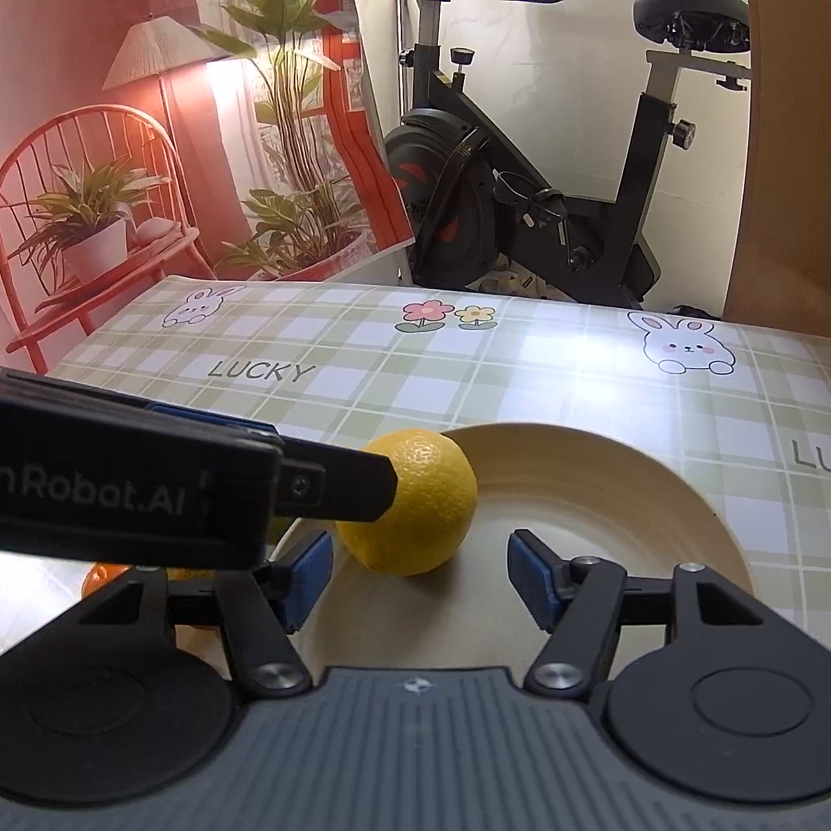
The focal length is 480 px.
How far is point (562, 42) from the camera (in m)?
0.852
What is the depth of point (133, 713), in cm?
4.3
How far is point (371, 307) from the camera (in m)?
0.384
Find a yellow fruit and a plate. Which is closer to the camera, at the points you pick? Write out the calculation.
Yellow fruit: at (425, 523), depth ≈ 16.7 cm
Plate: at (585, 491), depth ≈ 20.3 cm
Compare the depths: 16.7 < 20.3
Closer to the camera: yellow fruit
